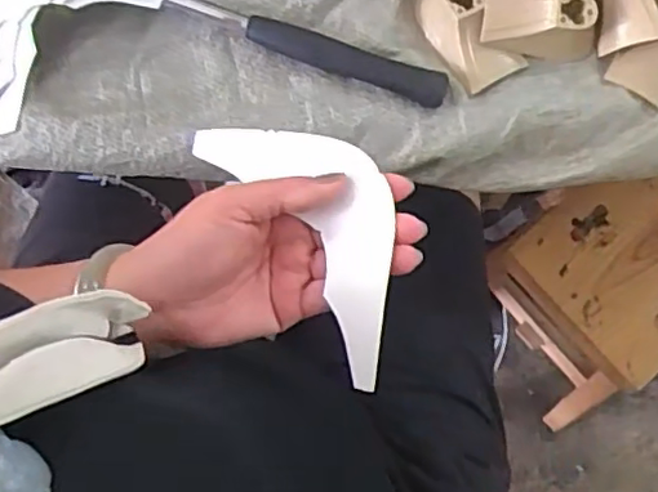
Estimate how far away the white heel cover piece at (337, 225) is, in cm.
37.5
